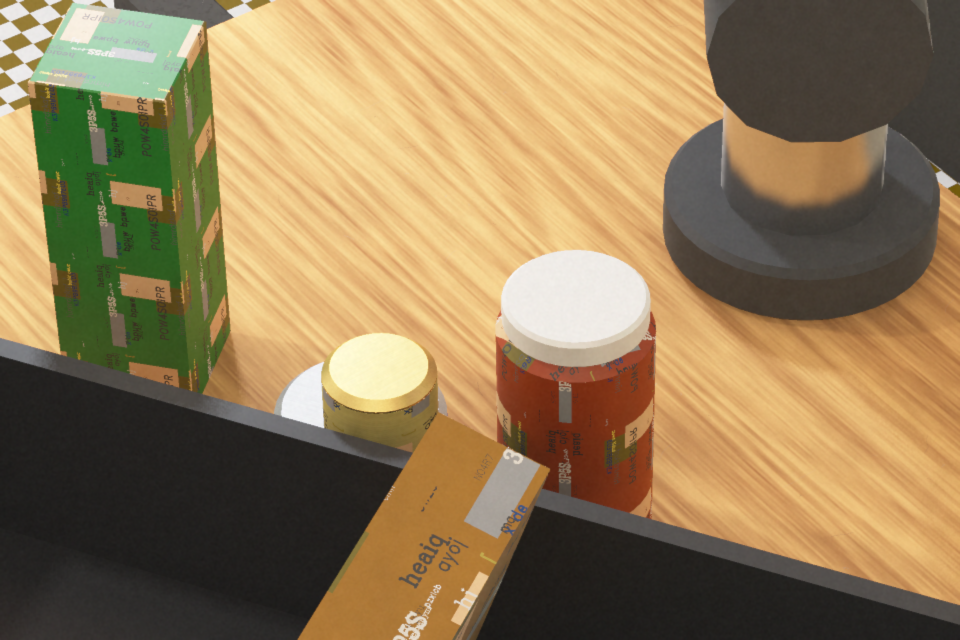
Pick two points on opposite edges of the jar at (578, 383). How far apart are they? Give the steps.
Actual size ≈ 7.3 cm
Opposite edges: (496, 381), (654, 385)
Size in the image = √((654 − 496)² + (385 − 381)²) = 158 px
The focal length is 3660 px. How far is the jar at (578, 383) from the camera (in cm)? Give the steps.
Depth = focal length × actual size ÷ size in the image = 3660 × 7.3 ÷ 158 = 169.1 cm
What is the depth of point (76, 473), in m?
1.725
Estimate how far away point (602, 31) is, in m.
2.071
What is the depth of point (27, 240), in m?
1.941
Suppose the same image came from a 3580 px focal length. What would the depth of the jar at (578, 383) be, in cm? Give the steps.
Depth = focal length × actual size ÷ size in the image = 3580 × 7.3 ÷ 158 = 165.4 cm
